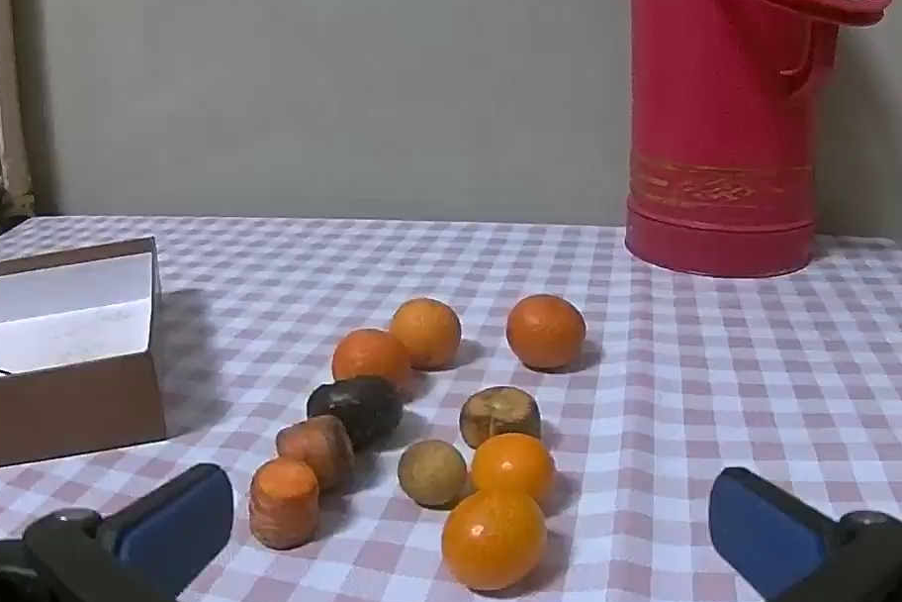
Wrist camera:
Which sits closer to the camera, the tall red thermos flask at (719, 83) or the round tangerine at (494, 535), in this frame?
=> The round tangerine.
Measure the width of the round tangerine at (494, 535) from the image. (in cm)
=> 3.4 centimetres.
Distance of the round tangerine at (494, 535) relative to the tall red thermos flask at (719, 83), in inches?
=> 14.6 inches.
